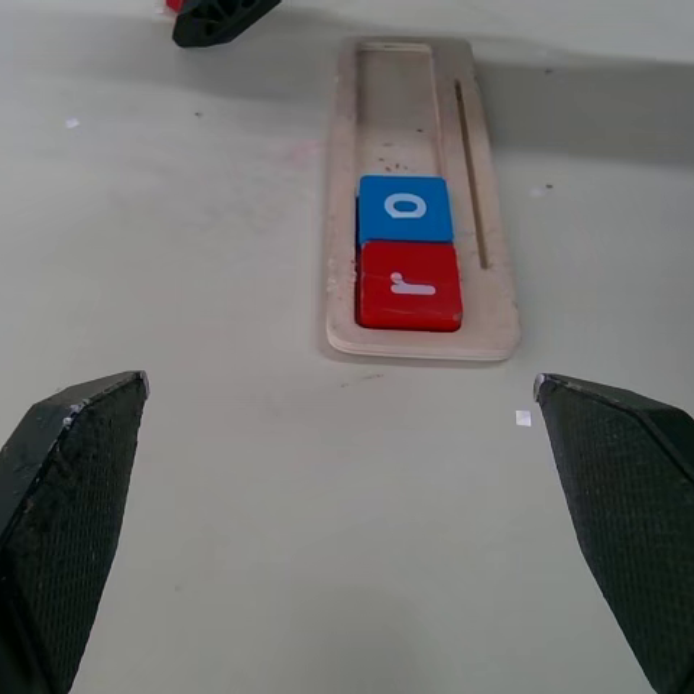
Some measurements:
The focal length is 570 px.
Input: More than 7 centimetres wide: is that true of the blue block located at 401,208?
Output: no
Input: How much distance separates the camera from the red block located at 408,281? A rough figure will do.
Output: 18 centimetres
Input: the red block located at 408,281 how wide
A rough figure will do.
Output: 3 centimetres
Input: camera to the blue block located at 401,208 distance pls
A rough figure will do.
Output: 19 centimetres
